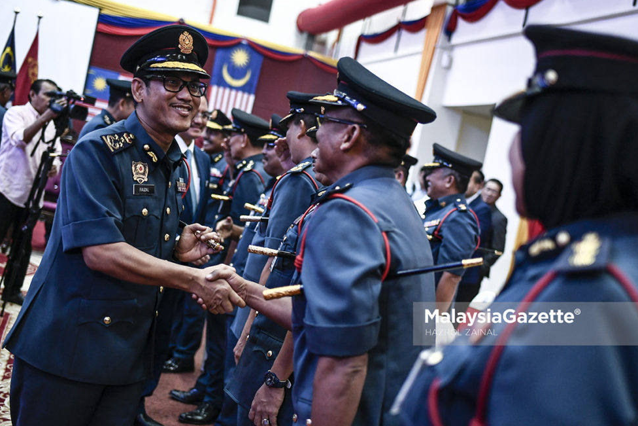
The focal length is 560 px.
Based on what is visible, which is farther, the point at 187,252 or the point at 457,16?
the point at 457,16

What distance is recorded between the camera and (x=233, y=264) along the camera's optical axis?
3.36m

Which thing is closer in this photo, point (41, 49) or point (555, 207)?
point (555, 207)

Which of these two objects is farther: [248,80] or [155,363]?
[248,80]

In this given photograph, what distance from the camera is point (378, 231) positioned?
3.94 feet

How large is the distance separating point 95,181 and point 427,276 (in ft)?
3.19

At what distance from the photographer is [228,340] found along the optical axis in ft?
9.54

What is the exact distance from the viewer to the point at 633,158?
73cm

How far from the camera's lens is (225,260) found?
3.89 metres

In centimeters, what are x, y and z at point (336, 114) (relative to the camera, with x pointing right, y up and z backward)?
(4, 26, -145)

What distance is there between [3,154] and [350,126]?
3.54 metres

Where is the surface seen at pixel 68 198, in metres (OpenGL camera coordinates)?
(-0.72, 0.04, -1.61)

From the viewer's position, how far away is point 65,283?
1627 millimetres

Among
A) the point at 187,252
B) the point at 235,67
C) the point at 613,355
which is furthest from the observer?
the point at 235,67

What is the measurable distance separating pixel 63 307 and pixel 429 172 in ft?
9.66

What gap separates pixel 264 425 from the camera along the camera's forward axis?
1671mm

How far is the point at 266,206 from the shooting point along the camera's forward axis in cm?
274

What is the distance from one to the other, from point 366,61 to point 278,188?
29.8 ft

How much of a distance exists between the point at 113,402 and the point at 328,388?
899 mm

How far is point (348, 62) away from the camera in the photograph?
58.7 inches

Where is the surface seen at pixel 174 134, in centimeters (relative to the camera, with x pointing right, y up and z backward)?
(-49, 26, -188)

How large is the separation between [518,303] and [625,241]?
16cm

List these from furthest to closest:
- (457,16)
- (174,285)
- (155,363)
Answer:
(457,16) > (155,363) > (174,285)
